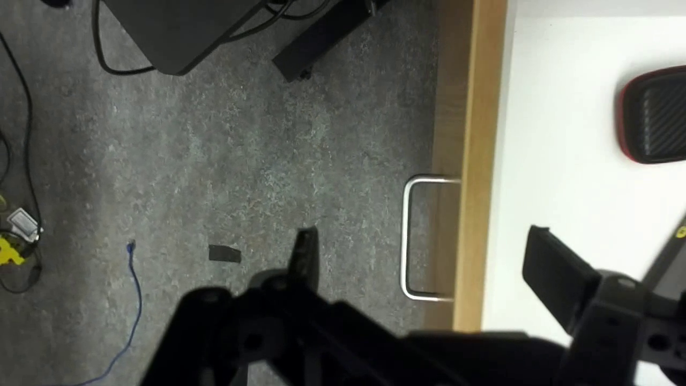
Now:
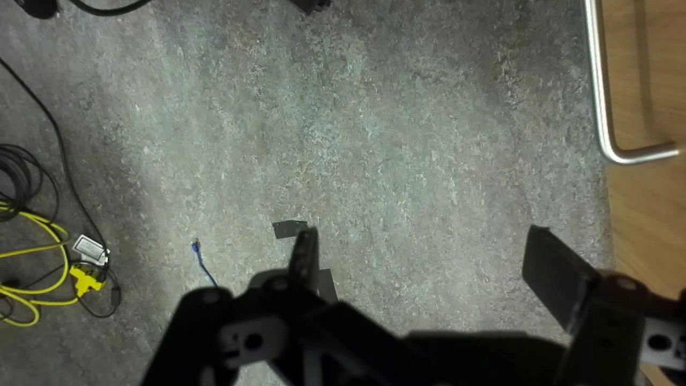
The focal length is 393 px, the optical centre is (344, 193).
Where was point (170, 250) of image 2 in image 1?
[104, 244]
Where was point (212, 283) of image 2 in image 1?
[135, 285]
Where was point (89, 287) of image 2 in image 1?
[9, 259]
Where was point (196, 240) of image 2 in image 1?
[132, 241]
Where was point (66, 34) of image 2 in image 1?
[69, 26]
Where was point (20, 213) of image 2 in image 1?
out of view
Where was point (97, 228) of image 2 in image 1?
[38, 205]
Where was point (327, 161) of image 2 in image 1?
[273, 203]
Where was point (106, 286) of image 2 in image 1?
[27, 263]
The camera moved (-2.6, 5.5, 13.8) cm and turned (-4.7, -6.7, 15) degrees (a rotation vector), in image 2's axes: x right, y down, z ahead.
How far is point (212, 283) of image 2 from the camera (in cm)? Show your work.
Match in image 1: (135, 285)
Lens distortion: small
Without the rotation = (135, 285) rotated by (4.7, 6.7, -15) degrees = (218, 290)
Disparity in y = 290 - 283 = 7 px, too small to triangulate
Estimated depth: about 117.6 cm
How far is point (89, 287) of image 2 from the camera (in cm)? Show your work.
Match in image 1: (9, 259)
Lens distortion: small
Without the rotation = (9, 259) rotated by (4.7, 6.7, -15) degrees = (107, 293)
Disparity in x = 107 - 89 = 18 px
Pixels from centre = 107 - 344 = -237 px
Depth = (focal length * move right - pixels from centre * move ahead) / disparity = (393 * (-2.6) - (-237) * 13.8) / 18 = (-1021.8 - (-3270.6)) / 18 = 2248.8 / 18 = 124.9 cm
